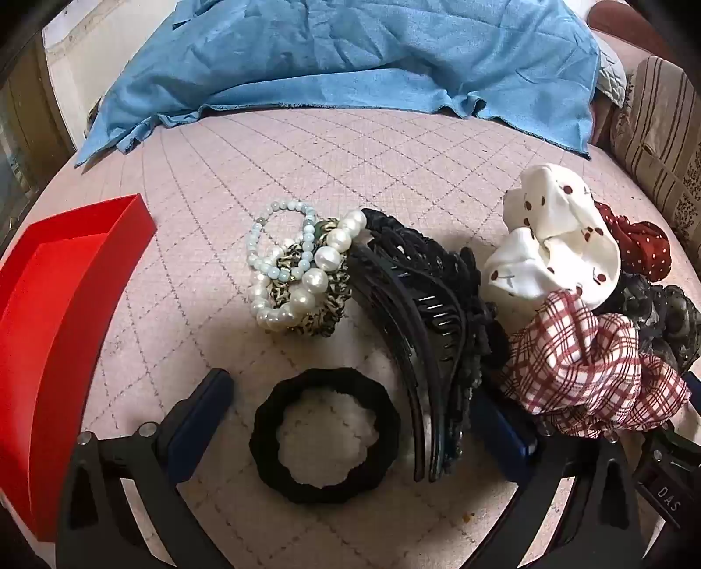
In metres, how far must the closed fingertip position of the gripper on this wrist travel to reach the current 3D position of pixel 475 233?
0.11

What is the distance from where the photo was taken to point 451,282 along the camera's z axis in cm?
9.7

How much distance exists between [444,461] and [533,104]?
0.49m

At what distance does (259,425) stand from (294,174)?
6.91 inches

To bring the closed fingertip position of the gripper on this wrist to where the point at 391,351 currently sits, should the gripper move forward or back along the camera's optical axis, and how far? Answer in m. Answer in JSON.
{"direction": "back", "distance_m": 0.020}

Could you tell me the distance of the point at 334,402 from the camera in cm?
10.2

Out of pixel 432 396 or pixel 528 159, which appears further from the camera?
pixel 528 159

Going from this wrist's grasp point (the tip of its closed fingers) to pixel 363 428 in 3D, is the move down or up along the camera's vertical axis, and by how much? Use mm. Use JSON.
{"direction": "down", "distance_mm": 18}

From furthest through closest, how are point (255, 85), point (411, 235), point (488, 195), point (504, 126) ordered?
1. point (255, 85)
2. point (504, 126)
3. point (488, 195)
4. point (411, 235)

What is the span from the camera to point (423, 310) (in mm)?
98

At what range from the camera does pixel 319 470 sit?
8.7cm

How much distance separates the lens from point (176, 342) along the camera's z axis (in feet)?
0.38

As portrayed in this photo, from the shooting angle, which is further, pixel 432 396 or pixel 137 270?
pixel 137 270

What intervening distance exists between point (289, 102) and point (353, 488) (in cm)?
40.4

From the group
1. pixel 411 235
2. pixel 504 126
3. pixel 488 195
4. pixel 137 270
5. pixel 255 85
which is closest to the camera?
pixel 411 235

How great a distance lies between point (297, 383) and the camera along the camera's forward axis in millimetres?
100

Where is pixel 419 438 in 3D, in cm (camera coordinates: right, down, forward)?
(2.5, 5.1, 8.3)

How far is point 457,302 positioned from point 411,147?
0.19m

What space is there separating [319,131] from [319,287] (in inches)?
8.49

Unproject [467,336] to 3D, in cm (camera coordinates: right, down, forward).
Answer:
(3.9, 1.4, 8.1)

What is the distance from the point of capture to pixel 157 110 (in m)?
0.30

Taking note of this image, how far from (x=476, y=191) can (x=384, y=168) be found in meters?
0.07

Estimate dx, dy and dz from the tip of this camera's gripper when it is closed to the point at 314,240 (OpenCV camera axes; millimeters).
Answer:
(-17, -62, 6)

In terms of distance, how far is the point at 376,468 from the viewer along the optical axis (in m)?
0.08

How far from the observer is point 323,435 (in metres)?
0.10

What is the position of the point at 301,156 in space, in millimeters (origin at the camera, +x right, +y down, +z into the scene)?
(-40, -119, 209)

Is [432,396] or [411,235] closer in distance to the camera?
[432,396]
